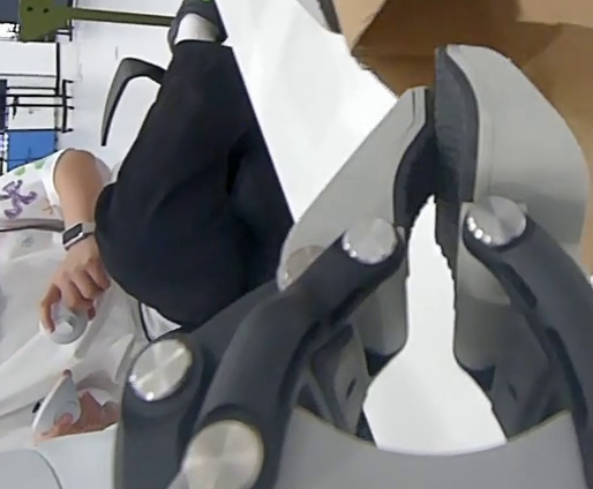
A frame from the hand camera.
1. How far from the camera would you say the surface at column 4, row 114 is in cm? Round it. Spell it out.
Five hundred fifty-five centimetres
2. The surface at column 414, row 54 and the surface at column 134, row 183: distance in cm? Round it. Spell it out.
Fifty-four centimetres
3. Estimate the distance from the camera to the surface at column 134, row 183. (in cm) Round it. Spell it out.
Sixty-nine centimetres
4. How far does the surface at column 440, row 2 lie from the point of view of this shot in cm? Round it. Spell it out.
Eighteen centimetres
5. What's farther from the viewpoint: the surface at column 380, row 212 or the surface at column 36, row 172?
The surface at column 36, row 172
